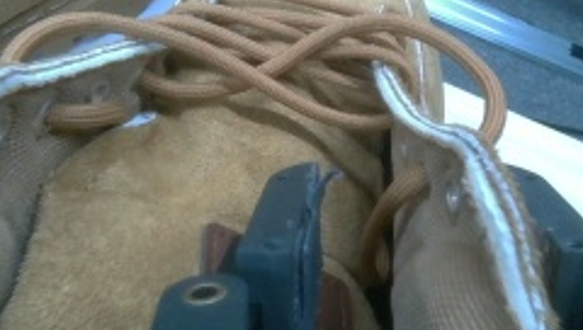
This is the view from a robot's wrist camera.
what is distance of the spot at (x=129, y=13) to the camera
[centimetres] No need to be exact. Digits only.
24

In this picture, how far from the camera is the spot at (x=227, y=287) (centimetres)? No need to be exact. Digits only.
7

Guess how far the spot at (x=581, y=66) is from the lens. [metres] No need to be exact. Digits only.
1.21

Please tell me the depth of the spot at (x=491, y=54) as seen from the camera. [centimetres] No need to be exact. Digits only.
120

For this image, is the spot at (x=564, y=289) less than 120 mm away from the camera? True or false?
true

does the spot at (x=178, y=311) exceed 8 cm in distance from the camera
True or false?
false

